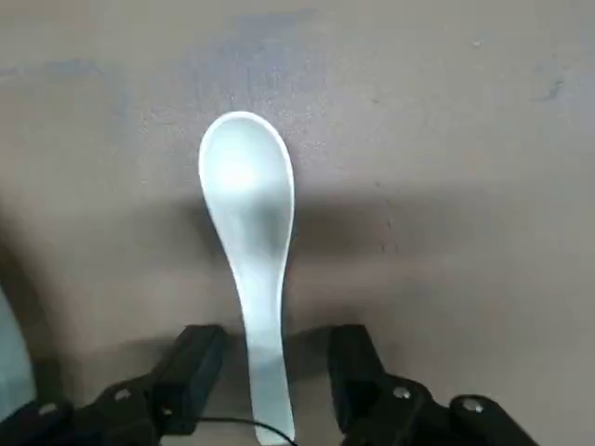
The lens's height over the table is 15.3 centimeters.
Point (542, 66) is 0.0 centimeters above the table.
